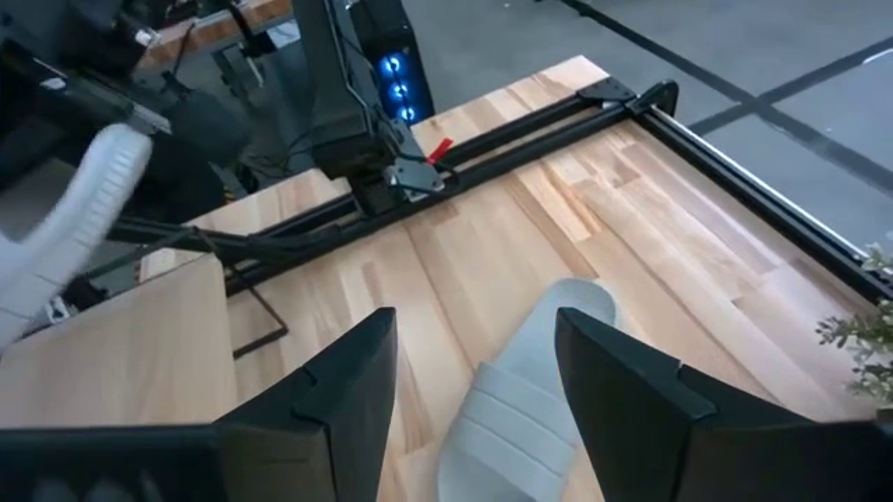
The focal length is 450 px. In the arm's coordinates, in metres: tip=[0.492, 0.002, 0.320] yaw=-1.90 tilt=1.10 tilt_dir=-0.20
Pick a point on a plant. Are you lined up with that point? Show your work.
Plant: pixel (860, 333)
Going straight down, the gripper lands: below the image
Error right in the image ≈ 0.215 m
Error up in the image ≈ 0.095 m
Image right, in the arm's axes = (cos(yaw), sin(yaw)) = (cos(-1.90), sin(-1.90)) = (-0.323, -0.946)
Image up, in the arm's axes = (-sin(yaw), cos(yaw)) = (0.946, -0.323)
Move = error right × image right + error up × image up = 0.215 × (-0.323, -0.946) + 0.095 × (0.946, -0.323) = (0.020, -0.234) m
Goal = tip + move = (0.492, 0.002) + (0.020, -0.234) = (0.512, -0.232) m
Length of the move = √(0.020² + (-0.234)²) = 0.235 m
Lined up (within 0.02 m)? 0.235 ≥ 0.02, so no
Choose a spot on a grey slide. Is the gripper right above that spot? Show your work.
Grey slide: pixel (509, 445)
Going straight down, the gripper lands: below the image
Error right in the image ≈ -0.026 m
Error up in the image ≈ 0.059 m
Image right, in the arm's axes = (cos(yaw), sin(yaw)) = (cos(-1.90), sin(-1.90)) = (-0.323, -0.946)
Image up, in the arm's axes = (-sin(yaw), cos(yaw)) = (0.946, -0.323)
Move = error right × image right + error up × image up = -0.026 × (-0.323, -0.946) + 0.059 × (0.946, -0.323) = (0.064, 0.006) m
Goal = tip + move = (0.492, 0.002) + (0.064, 0.006) = (0.556, 0.008) m
Length of the move = √(0.064² + 0.006²) = 0.064 m
Lined up (within 0.02 m)? 0.064 ≥ 0.02, so no
